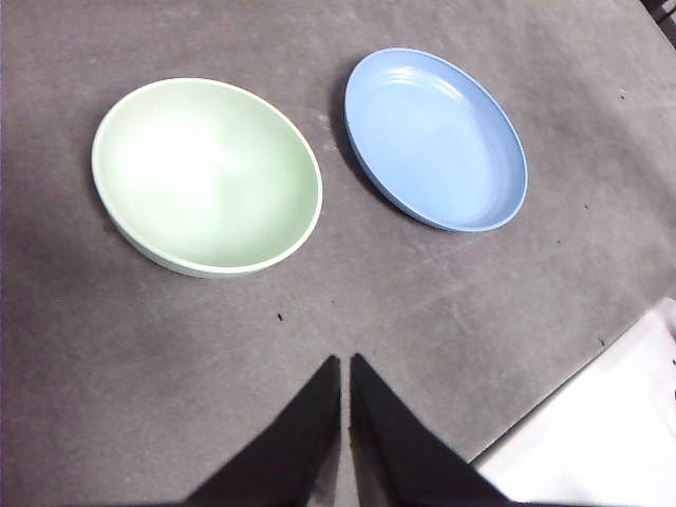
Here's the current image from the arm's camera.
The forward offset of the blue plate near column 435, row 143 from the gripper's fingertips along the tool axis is 377 millimeters.
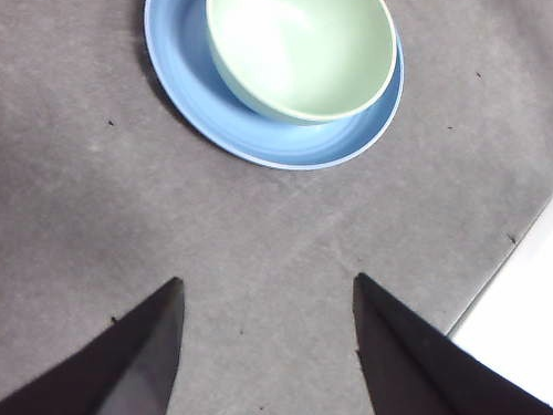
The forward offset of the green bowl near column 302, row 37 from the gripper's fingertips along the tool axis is 324 millimeters.
